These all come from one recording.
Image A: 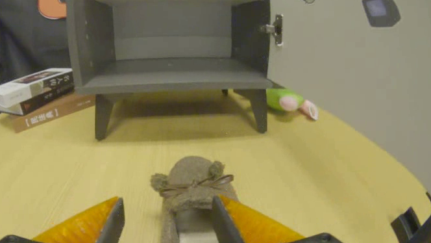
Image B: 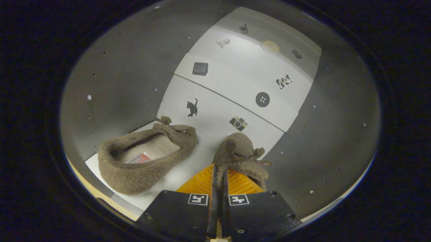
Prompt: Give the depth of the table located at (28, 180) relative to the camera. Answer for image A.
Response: approximately 22.6 cm

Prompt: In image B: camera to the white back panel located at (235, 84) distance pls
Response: approximately 24.6 cm

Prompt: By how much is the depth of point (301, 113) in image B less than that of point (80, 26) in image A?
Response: 4.1 cm

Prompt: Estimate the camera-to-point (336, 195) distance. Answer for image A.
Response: approximately 28.3 cm

